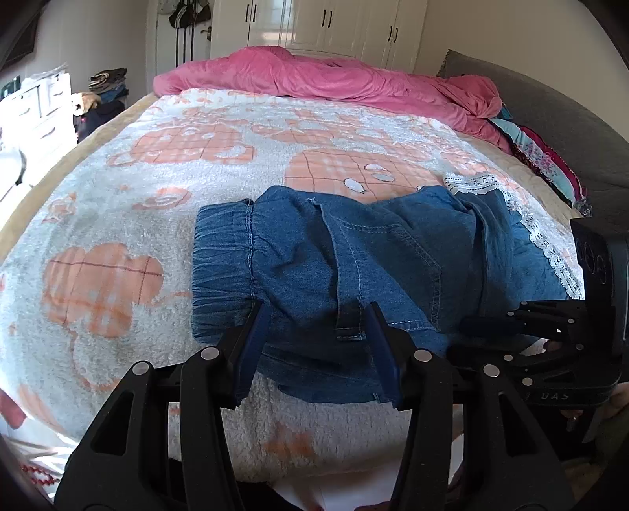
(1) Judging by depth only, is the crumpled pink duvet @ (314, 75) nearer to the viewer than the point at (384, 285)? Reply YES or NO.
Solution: NO
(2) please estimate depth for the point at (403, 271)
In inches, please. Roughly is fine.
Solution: 7 in
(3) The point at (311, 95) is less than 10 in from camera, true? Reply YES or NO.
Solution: NO
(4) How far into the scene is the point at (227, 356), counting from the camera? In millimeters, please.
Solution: 75 mm
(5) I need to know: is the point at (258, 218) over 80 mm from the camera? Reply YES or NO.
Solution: YES
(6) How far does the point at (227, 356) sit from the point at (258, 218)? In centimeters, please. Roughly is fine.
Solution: 9 cm
